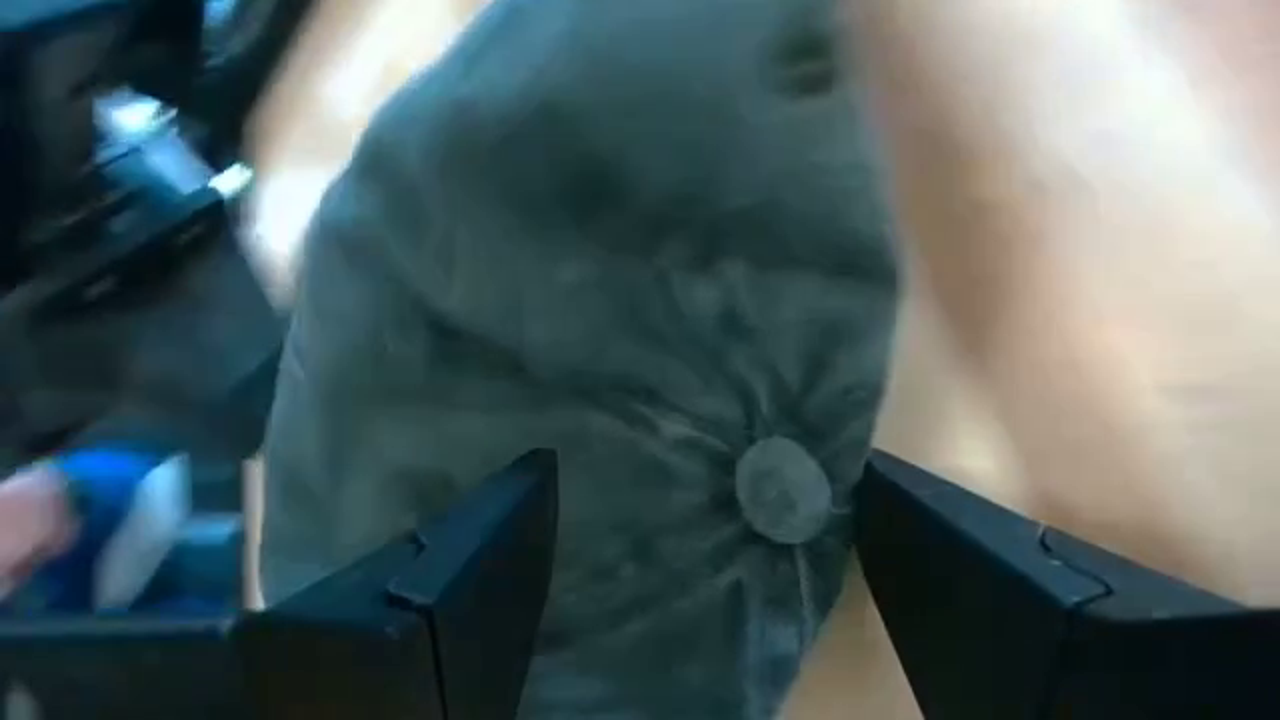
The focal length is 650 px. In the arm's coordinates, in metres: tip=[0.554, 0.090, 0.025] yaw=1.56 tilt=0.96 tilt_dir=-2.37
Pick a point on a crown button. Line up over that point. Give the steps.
Crown button: pixel (781, 487)
Going straight down, the gripper lands at: (728, 475)
Error right in the picture ≈ 0.008 m
Error up in the picture ≈ -0.002 m
Picture right, in the arm's axes = (cos(yaw), sin(yaw)) = (cos(1.56), sin(1.56)) = (0.011, 1.000)
Picture up, in the arm's axes = (-sin(yaw), cos(yaw)) = (-1.000, 0.011)
Move = error right × picture right + error up × picture up = 0.008 × (0.011, 1.000) + (-0.002) × (-1.000, 0.011) = (0.002, 0.008) m
Goal = tip + move = (0.554, 0.090) + (0.002, 0.008) = (0.556, 0.098) m
Distance to move = √(0.002² + 0.008²) = 0.008 m
Lined up before moving (within 0.02 m)? 0.008 < 0.02, so yes
